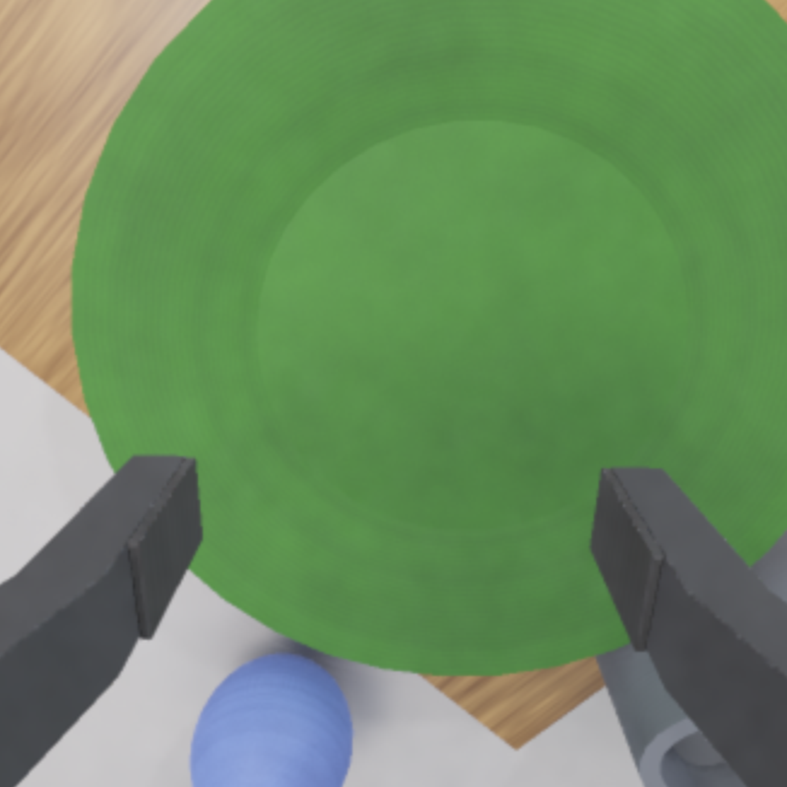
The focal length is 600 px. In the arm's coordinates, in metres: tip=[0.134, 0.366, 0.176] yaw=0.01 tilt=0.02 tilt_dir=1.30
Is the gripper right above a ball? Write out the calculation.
Ball: pixel (274, 730)
Where the gripper would land: (401, 341)
Offset right in the image ≈ -0.037 m
Offset up in the image ≈ -0.121 m
Image right, in the arm's axes = (cos(yaw), sin(yaw)) = (cos(0.01), sin(0.01)) = (1.000, 0.010)
Image up, in the arm's axes = (-sin(yaw), cos(yaw)) = (-0.010, 1.000)
Move = offset right · image right + offset up · image up = -0.037 · (1.000, 0.010) + (-0.121) · (-0.010, 1.000) = (-0.036, -0.121) m
Goal = tip + move = (0.134, 0.366) + (-0.036, -0.121) = (0.098, 0.245) m
Length of the move = √((-0.036)² + (-0.121)²) = 0.126 m
Lined up (within 0.02 m)? 0.126 ≥ 0.02, so no
